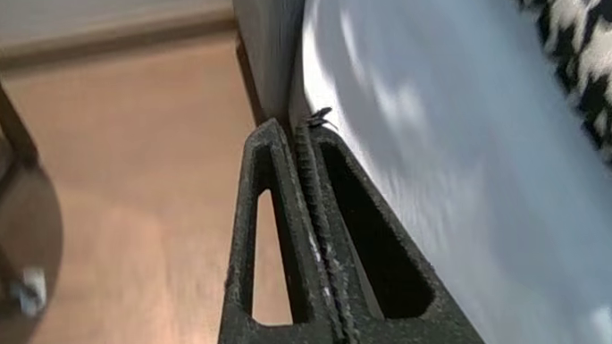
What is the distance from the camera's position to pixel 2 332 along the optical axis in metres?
0.744

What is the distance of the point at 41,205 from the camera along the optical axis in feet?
2.760

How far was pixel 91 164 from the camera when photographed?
88.6 centimetres

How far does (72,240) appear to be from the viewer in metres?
0.821
